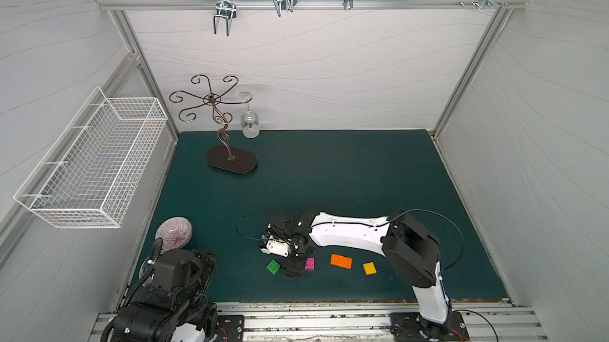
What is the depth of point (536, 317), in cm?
77.5
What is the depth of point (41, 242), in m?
0.616
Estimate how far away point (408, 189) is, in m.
1.057
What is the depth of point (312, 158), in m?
1.165
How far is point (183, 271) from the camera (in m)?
0.517
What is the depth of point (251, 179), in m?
1.090
